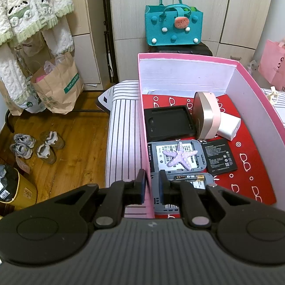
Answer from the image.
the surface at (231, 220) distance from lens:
5 cm
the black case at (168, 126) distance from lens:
28 cm
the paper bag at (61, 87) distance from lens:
88 cm
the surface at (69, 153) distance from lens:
104 cm
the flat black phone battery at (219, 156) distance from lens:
25 cm
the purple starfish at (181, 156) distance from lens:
25 cm
